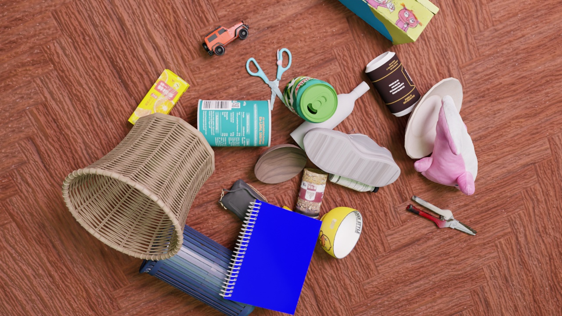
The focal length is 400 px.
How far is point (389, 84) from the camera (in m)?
0.83
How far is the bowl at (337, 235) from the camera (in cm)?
92.2
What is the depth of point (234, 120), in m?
0.79
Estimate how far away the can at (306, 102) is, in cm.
81.8
